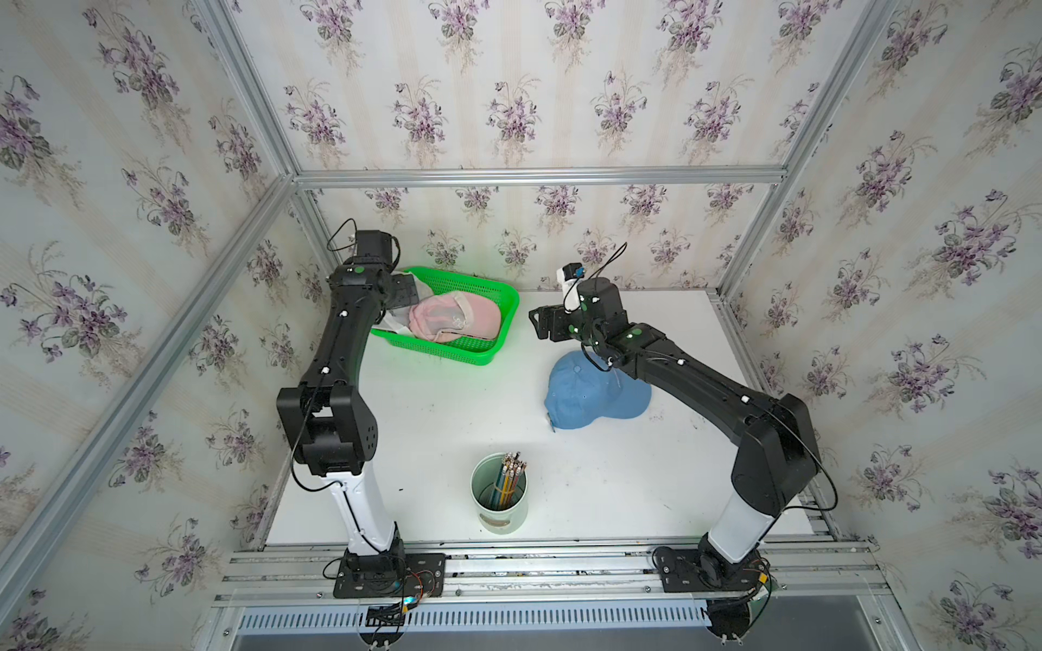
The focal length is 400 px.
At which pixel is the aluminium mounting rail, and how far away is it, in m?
(545, 572), 0.758 m
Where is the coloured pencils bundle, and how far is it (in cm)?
(513, 466), 69.9 cm
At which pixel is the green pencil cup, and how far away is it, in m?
(510, 520), 0.787 m
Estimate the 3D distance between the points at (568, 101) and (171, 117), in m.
0.73
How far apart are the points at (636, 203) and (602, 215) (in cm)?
9.3
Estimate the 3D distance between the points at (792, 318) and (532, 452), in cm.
73.7
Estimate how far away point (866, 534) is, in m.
0.79
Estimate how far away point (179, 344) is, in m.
0.61
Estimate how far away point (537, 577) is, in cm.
75.5
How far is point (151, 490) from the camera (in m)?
0.61
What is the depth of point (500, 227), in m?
1.11
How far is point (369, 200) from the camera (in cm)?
103.6
